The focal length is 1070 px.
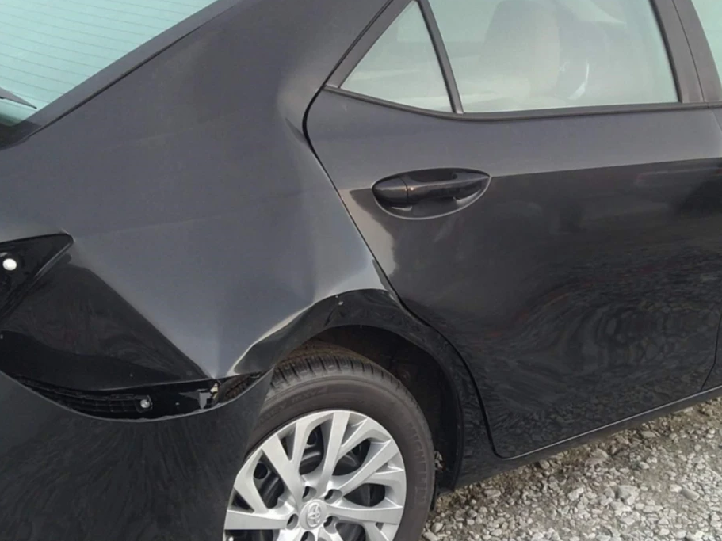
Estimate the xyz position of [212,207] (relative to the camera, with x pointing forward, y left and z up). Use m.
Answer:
(2.16, 0.30, 0.13)

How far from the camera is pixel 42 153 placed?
2.12 m

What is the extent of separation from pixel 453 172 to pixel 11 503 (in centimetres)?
118

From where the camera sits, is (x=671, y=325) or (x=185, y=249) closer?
(x=185, y=249)

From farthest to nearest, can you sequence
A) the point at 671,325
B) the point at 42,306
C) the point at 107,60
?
the point at 671,325 > the point at 107,60 > the point at 42,306

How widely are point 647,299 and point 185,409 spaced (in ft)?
4.42

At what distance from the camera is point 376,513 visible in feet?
8.19

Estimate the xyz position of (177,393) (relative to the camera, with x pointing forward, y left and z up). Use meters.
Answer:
(2.09, 0.36, -0.24)

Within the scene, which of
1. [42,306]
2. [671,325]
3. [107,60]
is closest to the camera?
[42,306]

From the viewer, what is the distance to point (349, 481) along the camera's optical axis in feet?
7.98

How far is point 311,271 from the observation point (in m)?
2.22

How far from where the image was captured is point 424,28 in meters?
2.57

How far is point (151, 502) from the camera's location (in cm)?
214

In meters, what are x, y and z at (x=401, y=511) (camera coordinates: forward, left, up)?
(2.53, -0.10, -0.57)

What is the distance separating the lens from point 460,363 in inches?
101

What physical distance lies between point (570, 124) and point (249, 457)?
1.17 metres

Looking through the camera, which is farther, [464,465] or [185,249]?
[464,465]

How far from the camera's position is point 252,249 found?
7.11ft

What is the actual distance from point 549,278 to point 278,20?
0.90 metres

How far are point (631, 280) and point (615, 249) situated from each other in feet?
0.37

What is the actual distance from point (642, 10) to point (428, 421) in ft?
4.23

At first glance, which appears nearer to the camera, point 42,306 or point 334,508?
point 42,306

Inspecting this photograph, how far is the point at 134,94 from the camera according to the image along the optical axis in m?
2.24
